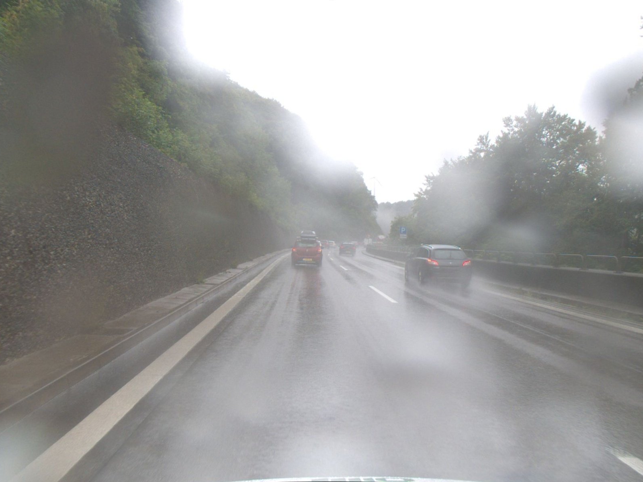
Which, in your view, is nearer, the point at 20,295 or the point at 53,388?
the point at 53,388

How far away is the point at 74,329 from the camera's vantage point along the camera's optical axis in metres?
8.88

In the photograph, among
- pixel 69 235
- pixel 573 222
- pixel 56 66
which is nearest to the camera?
pixel 69 235

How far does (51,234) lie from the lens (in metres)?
8.92

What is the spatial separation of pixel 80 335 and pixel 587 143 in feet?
197

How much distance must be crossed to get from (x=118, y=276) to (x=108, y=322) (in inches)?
74.5

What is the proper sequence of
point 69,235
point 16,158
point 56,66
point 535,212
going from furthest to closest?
point 535,212 → point 56,66 → point 69,235 → point 16,158

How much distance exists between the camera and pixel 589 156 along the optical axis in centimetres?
5169

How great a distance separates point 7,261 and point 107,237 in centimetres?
384

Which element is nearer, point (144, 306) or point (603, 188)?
point (144, 306)

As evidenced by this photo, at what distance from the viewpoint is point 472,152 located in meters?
75.8

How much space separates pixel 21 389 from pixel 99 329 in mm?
3788

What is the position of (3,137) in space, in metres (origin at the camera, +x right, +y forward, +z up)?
(-3.98, 8.16, 1.24)

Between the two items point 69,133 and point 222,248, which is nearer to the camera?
point 69,133

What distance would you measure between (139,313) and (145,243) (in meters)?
2.72

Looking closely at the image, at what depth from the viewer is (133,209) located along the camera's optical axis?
13783mm

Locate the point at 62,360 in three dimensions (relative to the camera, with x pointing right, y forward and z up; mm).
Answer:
(-2853, 7190, -1261)

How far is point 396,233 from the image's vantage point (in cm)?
5440

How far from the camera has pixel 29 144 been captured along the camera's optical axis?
9.15m

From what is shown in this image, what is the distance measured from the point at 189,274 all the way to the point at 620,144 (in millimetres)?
37188

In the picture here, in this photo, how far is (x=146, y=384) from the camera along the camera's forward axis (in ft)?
22.4

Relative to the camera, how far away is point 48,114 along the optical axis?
34.1 feet

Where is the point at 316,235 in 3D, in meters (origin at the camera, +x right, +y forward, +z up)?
(-0.25, 35.14, 0.28)
